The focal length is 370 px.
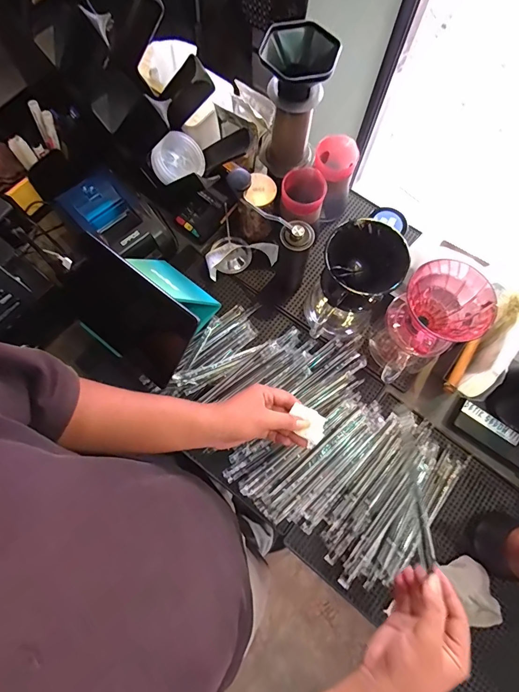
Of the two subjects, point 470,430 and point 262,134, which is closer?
point 470,430

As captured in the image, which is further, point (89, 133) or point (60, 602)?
point (89, 133)

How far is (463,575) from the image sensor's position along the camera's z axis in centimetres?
51.7

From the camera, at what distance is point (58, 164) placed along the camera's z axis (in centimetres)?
67.9

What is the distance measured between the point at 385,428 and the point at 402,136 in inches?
73.02

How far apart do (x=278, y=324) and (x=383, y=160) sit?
5.169 feet

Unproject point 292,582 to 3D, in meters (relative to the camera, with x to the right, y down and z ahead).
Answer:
(0.113, 0.811, 1.263)

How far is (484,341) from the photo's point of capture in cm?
58.6

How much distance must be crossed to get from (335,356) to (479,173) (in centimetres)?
186.2

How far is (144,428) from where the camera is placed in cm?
41.5

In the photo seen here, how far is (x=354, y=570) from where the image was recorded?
539 mm

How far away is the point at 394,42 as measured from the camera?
3.826 feet

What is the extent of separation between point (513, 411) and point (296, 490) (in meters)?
0.358

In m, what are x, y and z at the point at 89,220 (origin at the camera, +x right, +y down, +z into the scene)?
(-0.278, -0.205, 0.604)

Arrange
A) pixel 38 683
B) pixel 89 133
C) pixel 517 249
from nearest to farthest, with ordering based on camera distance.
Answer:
pixel 38 683 < pixel 89 133 < pixel 517 249

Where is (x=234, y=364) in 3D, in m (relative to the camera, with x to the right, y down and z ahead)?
(-0.042, 0.031, 0.613)

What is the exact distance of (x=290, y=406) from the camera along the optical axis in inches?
19.77

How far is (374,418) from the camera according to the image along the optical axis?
59.5 centimetres

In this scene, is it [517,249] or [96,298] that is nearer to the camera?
[96,298]

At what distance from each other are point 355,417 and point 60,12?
0.768 metres

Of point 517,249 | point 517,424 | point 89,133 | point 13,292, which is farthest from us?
point 517,249

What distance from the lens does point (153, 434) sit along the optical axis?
0.421m

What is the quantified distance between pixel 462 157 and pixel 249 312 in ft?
6.160
